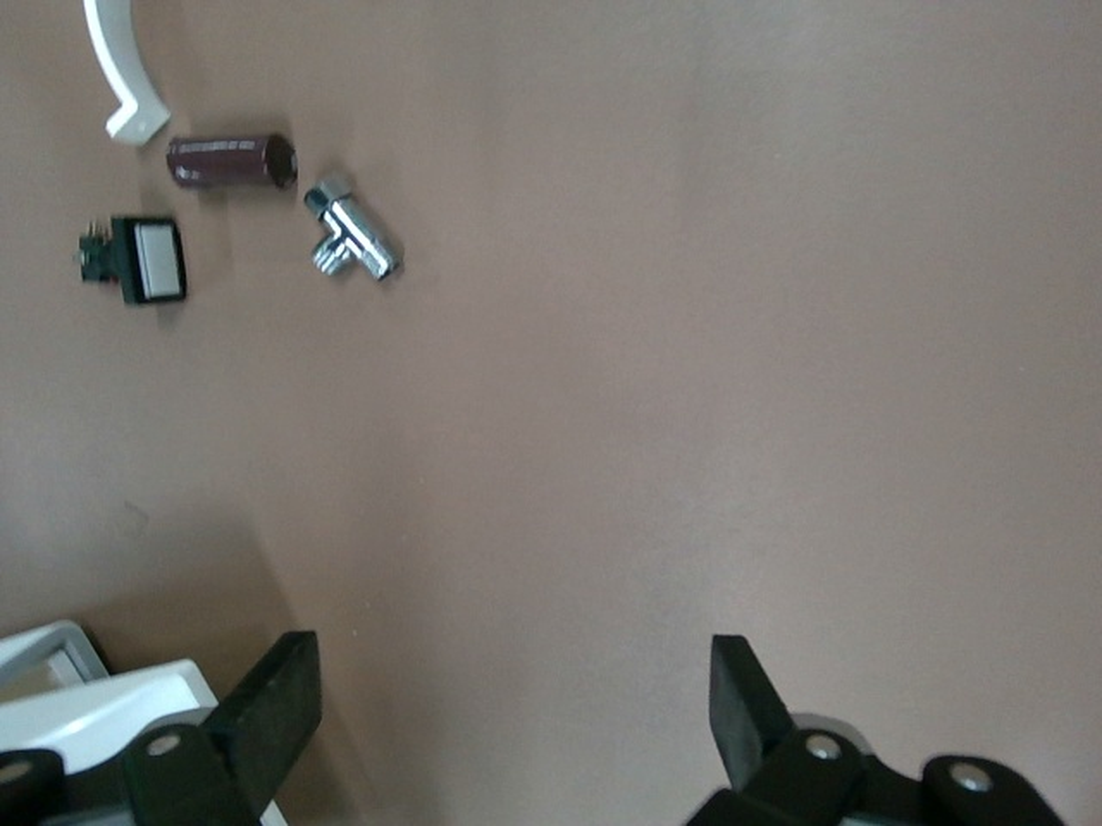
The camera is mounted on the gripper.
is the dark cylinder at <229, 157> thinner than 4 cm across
yes
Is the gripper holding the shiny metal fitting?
No, it isn't
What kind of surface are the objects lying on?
A plain brownish surface
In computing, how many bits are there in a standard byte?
Eight bits
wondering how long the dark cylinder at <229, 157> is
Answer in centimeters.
6.6
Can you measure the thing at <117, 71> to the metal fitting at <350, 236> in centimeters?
15.1
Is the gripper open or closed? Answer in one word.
Open
